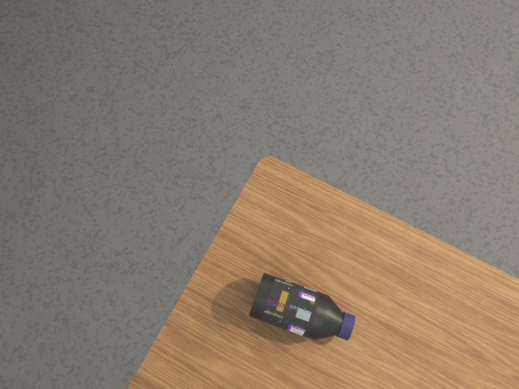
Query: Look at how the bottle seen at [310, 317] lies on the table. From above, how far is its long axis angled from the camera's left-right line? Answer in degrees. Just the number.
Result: 19
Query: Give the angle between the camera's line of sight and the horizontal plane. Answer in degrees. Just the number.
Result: 72
